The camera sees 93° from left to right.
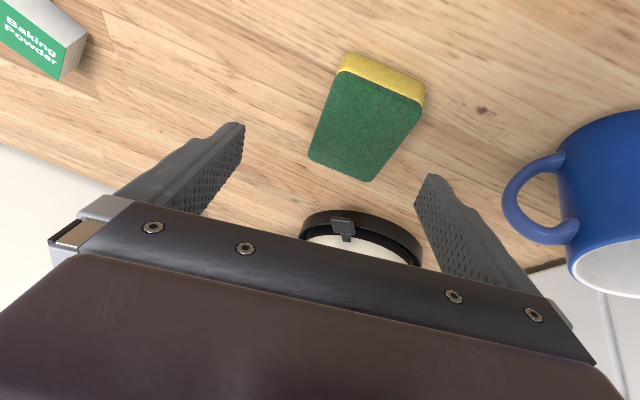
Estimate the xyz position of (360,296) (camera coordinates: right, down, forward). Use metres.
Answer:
(0.009, 0.021, 0.065)

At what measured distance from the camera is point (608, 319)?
26.7 cm

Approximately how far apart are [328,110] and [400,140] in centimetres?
5.8

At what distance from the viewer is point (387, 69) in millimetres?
213

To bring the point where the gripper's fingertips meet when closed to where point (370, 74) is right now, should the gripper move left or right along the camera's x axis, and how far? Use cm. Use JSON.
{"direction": "right", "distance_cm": 2.6}

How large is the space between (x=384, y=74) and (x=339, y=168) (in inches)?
3.58

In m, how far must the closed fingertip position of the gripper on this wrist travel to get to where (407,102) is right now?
0.07

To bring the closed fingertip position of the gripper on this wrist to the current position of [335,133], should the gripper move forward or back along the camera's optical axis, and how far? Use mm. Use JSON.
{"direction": "forward", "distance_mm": 56}

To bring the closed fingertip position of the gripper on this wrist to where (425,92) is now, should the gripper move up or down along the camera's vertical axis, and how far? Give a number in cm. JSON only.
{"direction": "up", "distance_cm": 6.0}

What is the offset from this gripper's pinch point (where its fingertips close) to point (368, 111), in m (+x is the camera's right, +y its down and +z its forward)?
(0.026, -0.043, 0.030)

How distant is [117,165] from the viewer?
472mm

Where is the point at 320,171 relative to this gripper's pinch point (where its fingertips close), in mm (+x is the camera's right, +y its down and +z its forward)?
(-8, -12, 154)

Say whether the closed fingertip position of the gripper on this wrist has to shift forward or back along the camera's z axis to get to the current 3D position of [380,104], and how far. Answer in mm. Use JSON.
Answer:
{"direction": "forward", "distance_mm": 22}

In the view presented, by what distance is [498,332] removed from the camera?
66 mm

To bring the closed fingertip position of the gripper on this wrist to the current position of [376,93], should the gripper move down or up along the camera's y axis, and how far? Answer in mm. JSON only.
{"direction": "up", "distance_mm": 51}

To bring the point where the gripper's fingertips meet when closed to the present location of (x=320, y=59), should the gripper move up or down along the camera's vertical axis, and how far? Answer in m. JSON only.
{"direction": "up", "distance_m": 0.086}

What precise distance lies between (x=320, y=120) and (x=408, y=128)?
0.07m

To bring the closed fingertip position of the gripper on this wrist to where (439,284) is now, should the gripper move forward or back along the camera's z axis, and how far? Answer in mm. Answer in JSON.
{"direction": "back", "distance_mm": 109}

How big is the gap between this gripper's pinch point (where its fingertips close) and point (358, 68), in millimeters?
74

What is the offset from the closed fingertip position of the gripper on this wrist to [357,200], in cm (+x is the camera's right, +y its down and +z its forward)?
(3.7, 2.1, 17.9)
